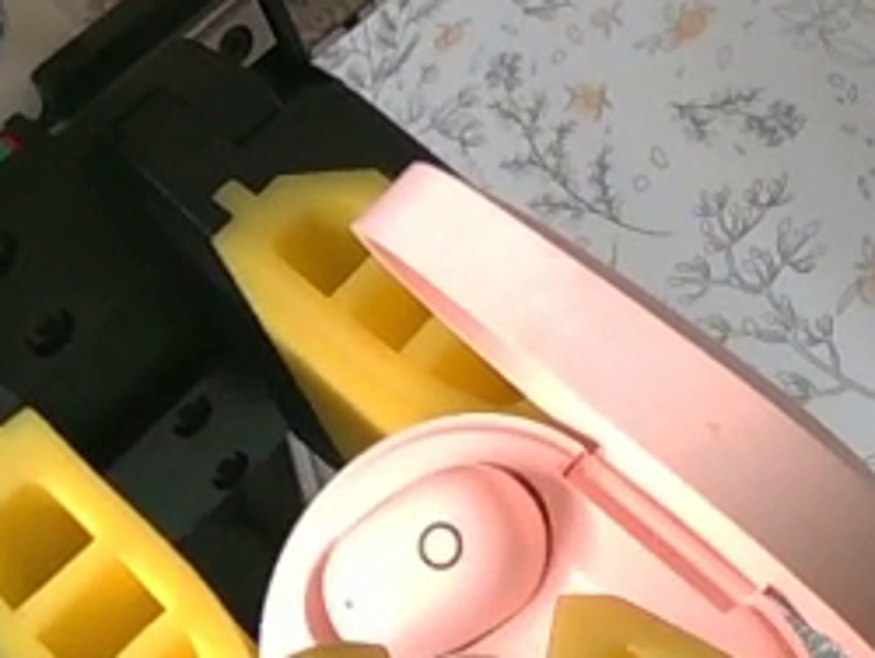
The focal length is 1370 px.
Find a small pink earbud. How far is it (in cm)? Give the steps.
Pixel: (442, 561)
Edges: (391, 498), (482, 635)
Size in the image = sqrt((482 - 391)^2 + (635 - 498)^2) = 164 px
Real size: about 1.6 cm
Distance from the camera = focal length * real size / size in the image = 1370 * 1.6 / 164 = 13.4 cm
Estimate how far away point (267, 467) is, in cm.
18.3
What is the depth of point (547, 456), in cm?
12.8
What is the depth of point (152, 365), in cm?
18.5
